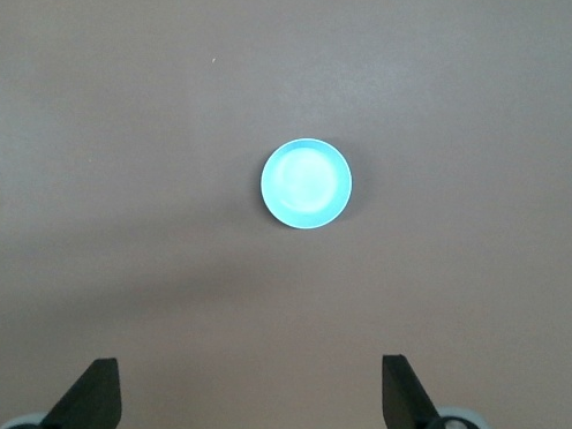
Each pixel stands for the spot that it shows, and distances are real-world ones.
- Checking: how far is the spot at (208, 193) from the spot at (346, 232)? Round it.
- They're about 21 centimetres apart.
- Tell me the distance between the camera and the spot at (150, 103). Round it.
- 62 centimetres, roughly.
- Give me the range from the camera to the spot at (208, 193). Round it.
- Maybe 64 centimetres.
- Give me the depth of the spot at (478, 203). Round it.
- The camera is 65 centimetres from the spot at (478, 203).
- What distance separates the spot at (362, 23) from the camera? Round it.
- Close to 60 centimetres.
